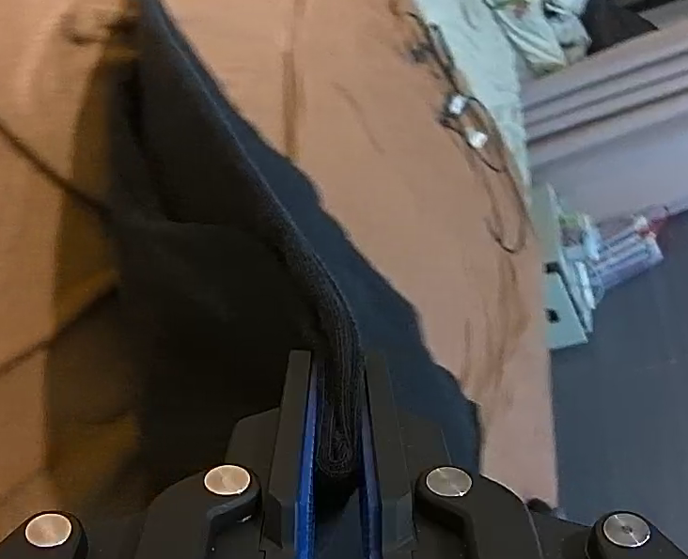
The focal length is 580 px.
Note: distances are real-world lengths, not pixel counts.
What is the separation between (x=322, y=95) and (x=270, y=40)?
0.083 meters

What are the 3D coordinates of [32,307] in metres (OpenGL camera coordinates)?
(-0.137, -0.015, -0.231)

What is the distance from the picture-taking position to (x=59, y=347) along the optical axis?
23.9cm

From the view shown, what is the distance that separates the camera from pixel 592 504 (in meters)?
1.580

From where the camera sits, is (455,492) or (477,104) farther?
(477,104)

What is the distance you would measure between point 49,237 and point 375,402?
207 mm

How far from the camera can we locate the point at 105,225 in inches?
10.97

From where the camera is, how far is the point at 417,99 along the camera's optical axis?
2.311 feet

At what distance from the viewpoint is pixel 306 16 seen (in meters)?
0.539

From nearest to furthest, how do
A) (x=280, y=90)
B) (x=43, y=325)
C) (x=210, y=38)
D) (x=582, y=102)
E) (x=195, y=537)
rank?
(x=195, y=537), (x=43, y=325), (x=210, y=38), (x=280, y=90), (x=582, y=102)

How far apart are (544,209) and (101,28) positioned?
5.583 feet

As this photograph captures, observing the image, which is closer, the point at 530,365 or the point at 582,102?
the point at 530,365

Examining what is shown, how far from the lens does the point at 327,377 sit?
0.125 meters

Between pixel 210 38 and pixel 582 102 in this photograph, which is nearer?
pixel 210 38

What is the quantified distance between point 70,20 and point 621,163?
1.902 metres

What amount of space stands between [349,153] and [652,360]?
161.0 centimetres

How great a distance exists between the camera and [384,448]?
0.295ft

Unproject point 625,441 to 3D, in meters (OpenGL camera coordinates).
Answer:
(0.886, -0.530, -1.637)

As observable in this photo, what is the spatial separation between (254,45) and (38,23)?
22.5 centimetres

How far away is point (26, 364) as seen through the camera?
0.729 feet

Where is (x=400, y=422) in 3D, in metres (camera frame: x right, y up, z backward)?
(0.010, -0.025, -0.098)

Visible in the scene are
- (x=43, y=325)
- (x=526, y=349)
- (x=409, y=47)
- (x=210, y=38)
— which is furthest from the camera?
(x=526, y=349)

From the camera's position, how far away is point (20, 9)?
0.822ft
